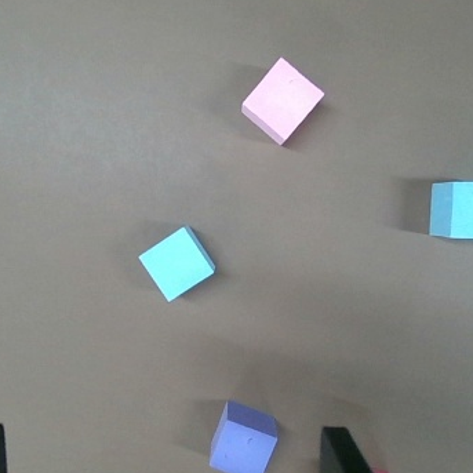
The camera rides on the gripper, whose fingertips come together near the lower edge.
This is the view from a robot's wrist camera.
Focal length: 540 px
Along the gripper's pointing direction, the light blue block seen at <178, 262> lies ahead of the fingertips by 42.1 cm.
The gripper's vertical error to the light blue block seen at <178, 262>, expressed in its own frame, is 1.8 cm up.
